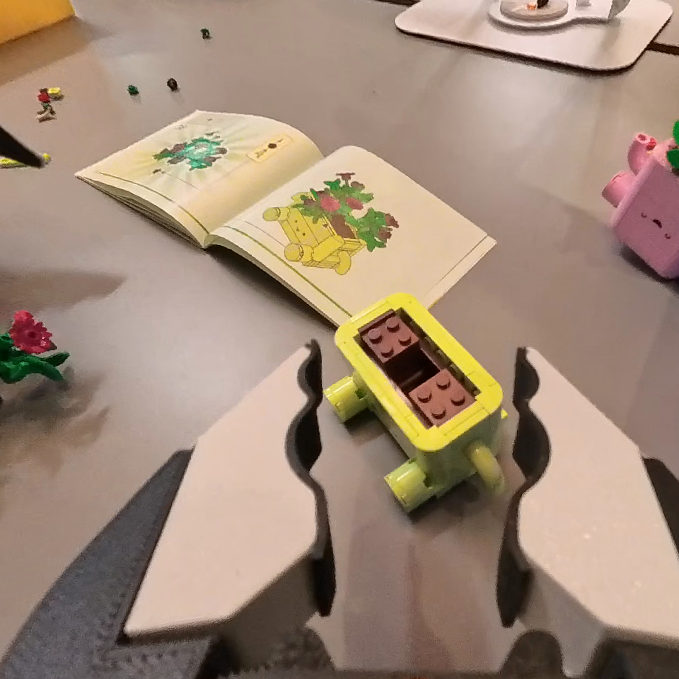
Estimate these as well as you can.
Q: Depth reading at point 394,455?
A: It's roughly 186 mm from the lens.
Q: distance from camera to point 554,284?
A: The depth is 231 mm.
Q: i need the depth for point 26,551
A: I'd say 190 mm.
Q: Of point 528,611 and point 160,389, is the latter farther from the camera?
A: yes
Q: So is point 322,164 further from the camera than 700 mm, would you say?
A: no
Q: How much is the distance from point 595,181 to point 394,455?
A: Roughly 223 mm.
